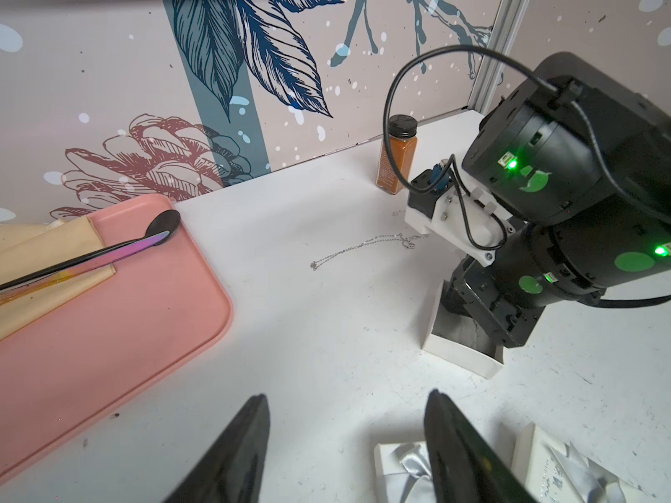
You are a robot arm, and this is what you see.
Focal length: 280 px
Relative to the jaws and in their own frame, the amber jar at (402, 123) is 8.1 centimeters right, 5.2 centimeters up and 37.1 centimeters forward.
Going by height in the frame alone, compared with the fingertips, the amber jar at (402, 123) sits higher.
